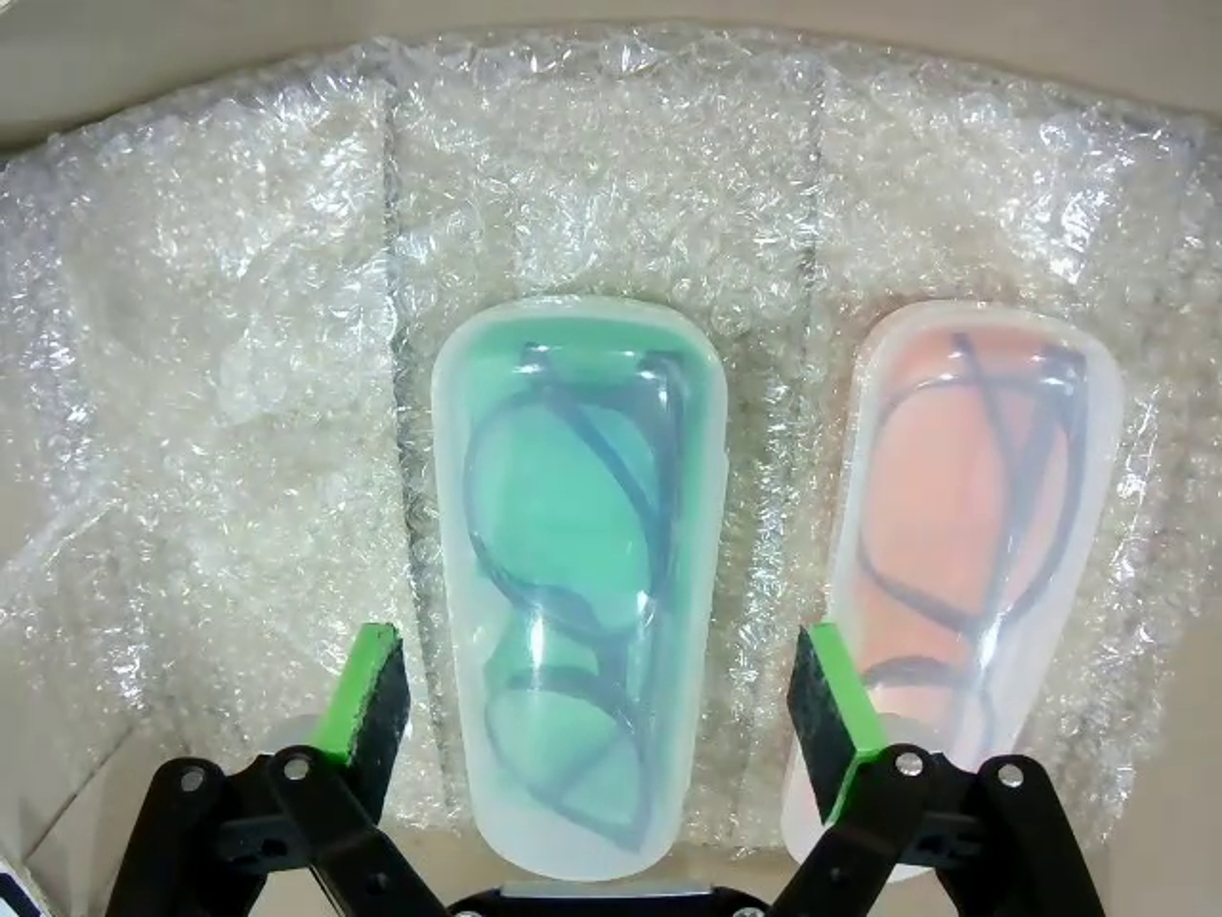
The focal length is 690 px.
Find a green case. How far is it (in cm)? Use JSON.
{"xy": [575, 575], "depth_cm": 15.2}
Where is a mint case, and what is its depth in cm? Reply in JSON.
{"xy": [575, 480], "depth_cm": 14.5}
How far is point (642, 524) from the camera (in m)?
0.149
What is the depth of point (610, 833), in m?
0.179
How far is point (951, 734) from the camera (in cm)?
16.3
